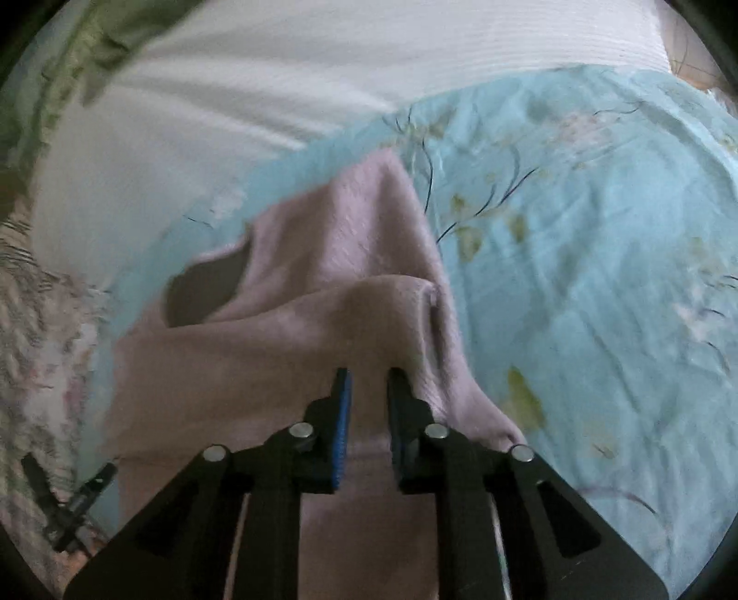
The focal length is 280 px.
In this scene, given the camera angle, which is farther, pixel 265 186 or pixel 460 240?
pixel 265 186

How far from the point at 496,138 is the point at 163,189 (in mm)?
433

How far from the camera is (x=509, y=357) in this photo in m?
0.129

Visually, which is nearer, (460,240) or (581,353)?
(581,353)

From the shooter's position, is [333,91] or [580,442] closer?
[580,442]

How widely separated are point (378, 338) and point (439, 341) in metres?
0.027

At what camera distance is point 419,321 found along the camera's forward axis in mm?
117

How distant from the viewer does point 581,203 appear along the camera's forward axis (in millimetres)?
138

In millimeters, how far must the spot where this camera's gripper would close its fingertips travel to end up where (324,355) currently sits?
29

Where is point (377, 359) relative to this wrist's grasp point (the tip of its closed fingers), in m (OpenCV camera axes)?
(0.004, -0.013, -0.005)

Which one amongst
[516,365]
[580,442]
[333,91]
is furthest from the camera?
[333,91]

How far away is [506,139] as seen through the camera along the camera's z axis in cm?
19.0

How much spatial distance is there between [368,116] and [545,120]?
0.659 ft

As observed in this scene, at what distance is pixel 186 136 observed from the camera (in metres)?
0.266

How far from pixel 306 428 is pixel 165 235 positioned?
467mm

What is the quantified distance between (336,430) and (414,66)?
0.356 metres

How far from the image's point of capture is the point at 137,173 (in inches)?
11.07

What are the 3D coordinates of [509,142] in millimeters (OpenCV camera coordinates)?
(120, -136, 188)

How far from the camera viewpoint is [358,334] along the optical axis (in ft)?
0.444

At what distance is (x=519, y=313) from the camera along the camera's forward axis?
0.447 feet

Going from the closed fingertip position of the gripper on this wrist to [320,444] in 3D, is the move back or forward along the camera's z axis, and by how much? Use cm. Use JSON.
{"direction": "back", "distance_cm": 5.6}

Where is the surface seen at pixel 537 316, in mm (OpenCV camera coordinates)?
(90, 6, 130)

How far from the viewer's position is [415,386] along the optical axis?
0.347 feet

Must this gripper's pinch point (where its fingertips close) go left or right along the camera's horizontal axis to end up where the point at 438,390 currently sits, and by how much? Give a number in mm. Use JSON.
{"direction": "right", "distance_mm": 28}

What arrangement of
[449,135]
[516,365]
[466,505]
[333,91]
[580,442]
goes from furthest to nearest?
[333,91] → [449,135] → [516,365] → [580,442] → [466,505]

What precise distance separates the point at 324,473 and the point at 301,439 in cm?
1.3

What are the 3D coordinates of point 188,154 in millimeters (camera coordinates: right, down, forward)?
(-237, -201, 287)
